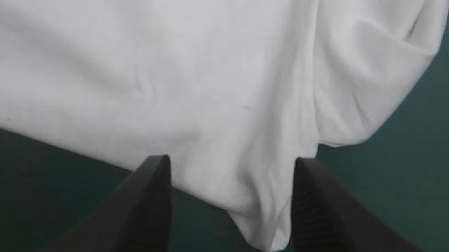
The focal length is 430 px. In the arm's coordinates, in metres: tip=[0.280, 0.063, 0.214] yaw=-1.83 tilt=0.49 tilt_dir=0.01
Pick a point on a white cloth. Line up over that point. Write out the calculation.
White cloth: pixel (224, 28)
Spot straight below the gripper: (258, 154)
Error right in the picture ≈ -0.021 m
Error up in the picture ≈ 0.074 m
Picture right, in the arm's axes = (cos(yaw), sin(yaw)) = (cos(-1.83), sin(-1.83)) = (-0.256, -0.967)
Picture up, in the arm's axes = (-sin(yaw), cos(yaw)) = (0.967, -0.256)
Move = error right * picture right + error up * picture up = -0.021 * (-0.256, -0.967) + 0.074 * (0.967, -0.256) = (0.077, 0.001) m
Goal = tip + move = (0.280, 0.063) + (0.077, 0.001) = (0.357, 0.064) m
Length of the move = sqrt(0.077^2 + 0.001^2) = 0.077 m
Already lined up (within 0.02 m)? 0.077 >= 0.02, so no
